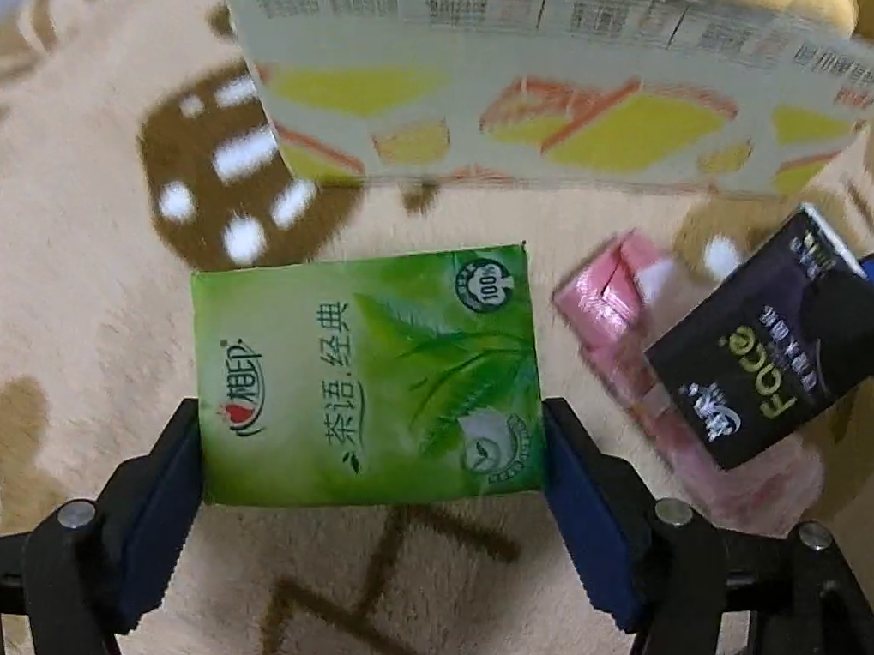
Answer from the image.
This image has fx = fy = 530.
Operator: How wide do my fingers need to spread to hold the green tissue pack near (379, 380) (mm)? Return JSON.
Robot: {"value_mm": 48}
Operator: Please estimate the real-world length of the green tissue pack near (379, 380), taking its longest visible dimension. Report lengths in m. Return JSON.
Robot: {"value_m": 0.068}
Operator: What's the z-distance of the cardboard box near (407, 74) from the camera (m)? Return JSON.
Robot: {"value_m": 0.148}
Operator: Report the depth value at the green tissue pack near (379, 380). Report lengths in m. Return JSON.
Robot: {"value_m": 0.100}
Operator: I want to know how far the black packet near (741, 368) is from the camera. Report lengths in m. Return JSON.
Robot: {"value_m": 0.110}
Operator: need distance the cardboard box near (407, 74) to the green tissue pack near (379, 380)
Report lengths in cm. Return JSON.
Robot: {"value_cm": 9.2}
